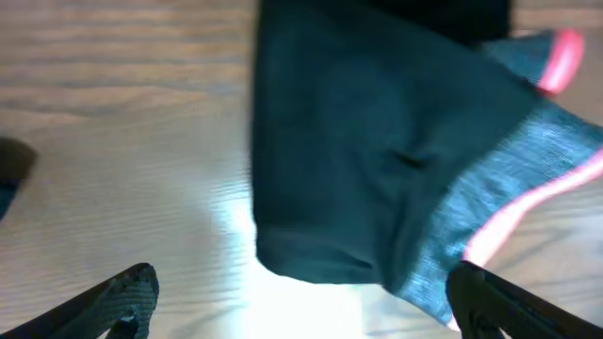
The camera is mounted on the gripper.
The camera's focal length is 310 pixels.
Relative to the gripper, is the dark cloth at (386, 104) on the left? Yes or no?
No.

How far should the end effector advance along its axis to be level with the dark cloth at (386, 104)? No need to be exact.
15cm.

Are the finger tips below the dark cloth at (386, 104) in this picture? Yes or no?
Yes.

